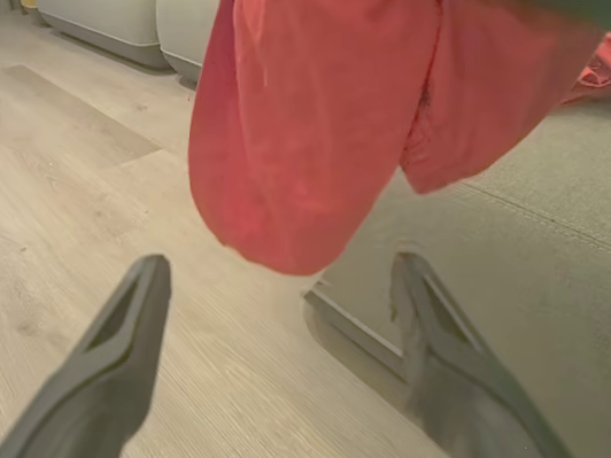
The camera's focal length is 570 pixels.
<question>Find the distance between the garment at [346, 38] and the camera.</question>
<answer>19.0 cm or so.</answer>
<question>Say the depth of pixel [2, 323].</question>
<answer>That's 90.4 cm.</answer>
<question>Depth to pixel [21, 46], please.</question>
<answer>Somewhere near 250.9 cm.</answer>
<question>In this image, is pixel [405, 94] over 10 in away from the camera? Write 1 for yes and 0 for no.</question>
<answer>0</answer>
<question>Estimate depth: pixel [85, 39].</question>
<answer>The camera is 234.2 cm from pixel [85, 39].</answer>
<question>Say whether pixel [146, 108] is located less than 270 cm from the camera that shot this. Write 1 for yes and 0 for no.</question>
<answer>1</answer>
